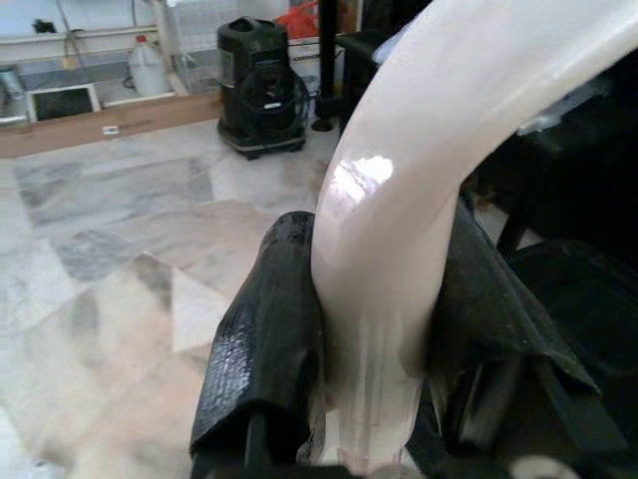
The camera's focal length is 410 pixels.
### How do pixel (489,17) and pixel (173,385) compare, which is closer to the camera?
Pixel (489,17).

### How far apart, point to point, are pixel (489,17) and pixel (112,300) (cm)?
Approx. 102.8 centimeters.

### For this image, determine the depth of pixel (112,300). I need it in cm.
Approx. 94.0 centimeters.

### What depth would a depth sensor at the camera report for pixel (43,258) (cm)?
Approx. 103.4 centimeters.

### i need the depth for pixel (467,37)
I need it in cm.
Approx. 7.4 centimeters.

